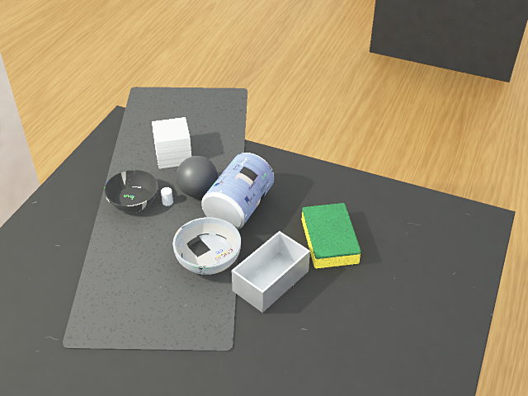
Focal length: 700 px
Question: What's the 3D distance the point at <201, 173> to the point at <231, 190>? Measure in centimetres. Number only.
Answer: 8

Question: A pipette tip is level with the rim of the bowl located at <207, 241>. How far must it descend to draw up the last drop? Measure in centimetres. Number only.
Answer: 3

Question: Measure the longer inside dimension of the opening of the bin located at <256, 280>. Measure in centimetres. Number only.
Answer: 10

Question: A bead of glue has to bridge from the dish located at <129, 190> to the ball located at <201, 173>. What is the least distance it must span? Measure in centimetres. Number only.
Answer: 3

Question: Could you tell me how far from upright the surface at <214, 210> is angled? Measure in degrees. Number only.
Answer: 0

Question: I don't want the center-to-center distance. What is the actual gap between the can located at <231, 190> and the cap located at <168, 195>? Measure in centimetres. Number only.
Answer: 6

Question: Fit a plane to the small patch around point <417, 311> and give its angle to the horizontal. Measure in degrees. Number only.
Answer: 0

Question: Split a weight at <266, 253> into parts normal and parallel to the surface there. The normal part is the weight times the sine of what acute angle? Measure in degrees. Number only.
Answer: 0

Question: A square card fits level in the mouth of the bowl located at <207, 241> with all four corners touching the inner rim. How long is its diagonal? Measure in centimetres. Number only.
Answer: 9

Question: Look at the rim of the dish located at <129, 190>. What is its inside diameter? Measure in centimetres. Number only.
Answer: 8

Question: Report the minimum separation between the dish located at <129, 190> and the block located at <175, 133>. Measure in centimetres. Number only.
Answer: 4

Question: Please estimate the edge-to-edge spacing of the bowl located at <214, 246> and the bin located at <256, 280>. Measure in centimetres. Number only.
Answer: 2

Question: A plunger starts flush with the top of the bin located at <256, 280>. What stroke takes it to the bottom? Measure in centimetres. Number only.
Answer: 4

